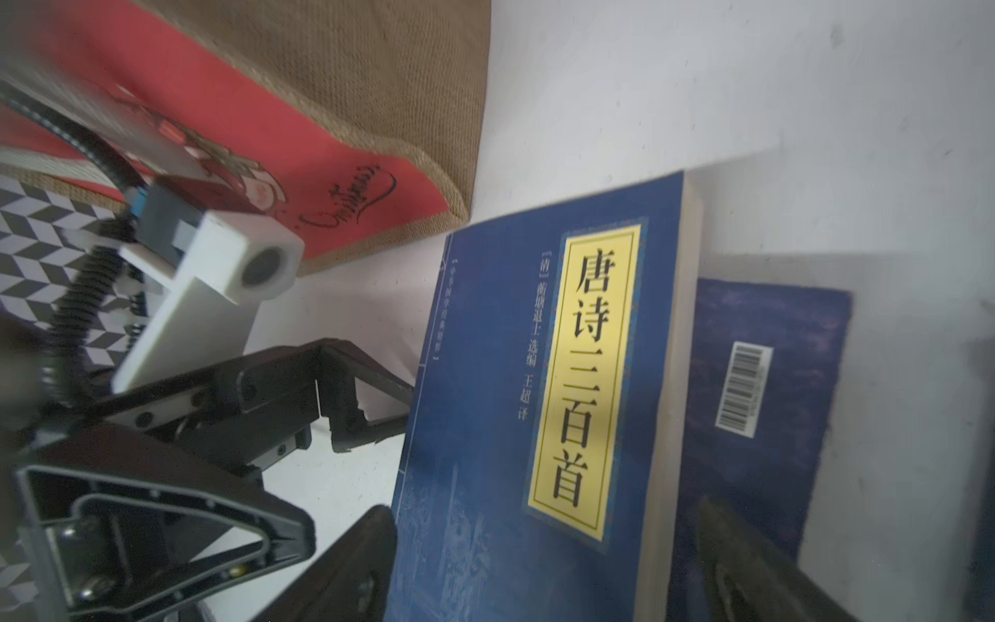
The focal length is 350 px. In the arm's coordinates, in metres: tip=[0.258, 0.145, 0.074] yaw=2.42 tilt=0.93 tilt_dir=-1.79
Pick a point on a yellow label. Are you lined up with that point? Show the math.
Yellow label: pixel (587, 377)
Where the gripper would land if lowered straight down: (555, 510)
Error right in the picture ≈ 0.013 m
Error up in the picture ≈ 0.038 m
Picture right, in the arm's axes = (cos(yaw), sin(yaw)) = (cos(2.42), sin(2.42)) = (-0.751, 0.661)
Picture up, in the arm's axes = (-sin(yaw), cos(yaw)) = (-0.661, -0.751)
Move = error right × picture right + error up × picture up = 0.013 × (-0.751, 0.661) + 0.038 × (-0.661, -0.751) = (-0.035, -0.020) m
Target = tip + move = (0.258, 0.145) + (-0.035, -0.020) = (0.223, 0.125) m
Distance to move = √((-0.035)² + (-0.020)²) = 0.040 m
Lined up (within 0.02 m)? 0.040 ≥ 0.02, so no
